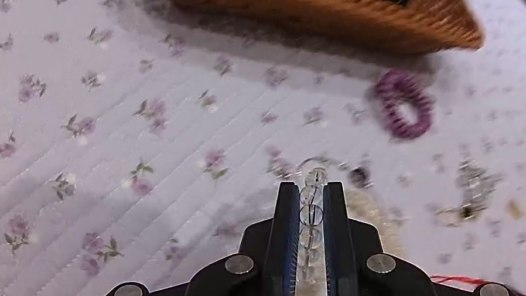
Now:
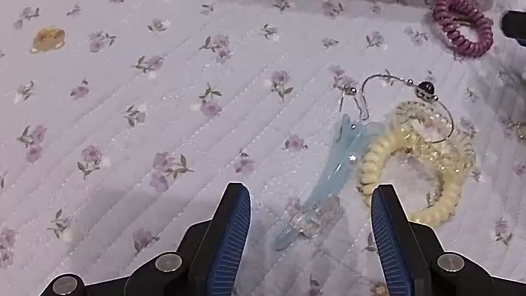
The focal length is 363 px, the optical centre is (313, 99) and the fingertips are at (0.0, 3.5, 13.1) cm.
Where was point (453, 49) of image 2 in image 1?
[391, 130]
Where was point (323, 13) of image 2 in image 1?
[264, 81]
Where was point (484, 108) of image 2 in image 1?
[415, 194]
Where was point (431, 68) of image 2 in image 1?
[367, 151]
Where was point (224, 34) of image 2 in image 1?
[160, 98]
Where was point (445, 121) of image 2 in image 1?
[376, 210]
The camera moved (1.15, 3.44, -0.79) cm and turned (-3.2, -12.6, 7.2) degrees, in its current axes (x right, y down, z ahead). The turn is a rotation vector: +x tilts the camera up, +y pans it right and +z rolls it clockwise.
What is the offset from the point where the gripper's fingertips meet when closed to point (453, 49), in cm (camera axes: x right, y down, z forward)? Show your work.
Same point in image 1: (391, 130)
Lens distortion: too large to triangulate
Depth by eye ≈ 25.2 cm
Right of the camera ≈ 10.3 cm
Down from the camera ≈ -3.7 cm
From the fingertips = (right, down, depth) − fingertips = (10.3, -3.7, 25.2) − (0.0, 3.5, 13.1) = (10.3, -7.2, 12.1) cm
If I closed now, would that point be between the fingertips? no
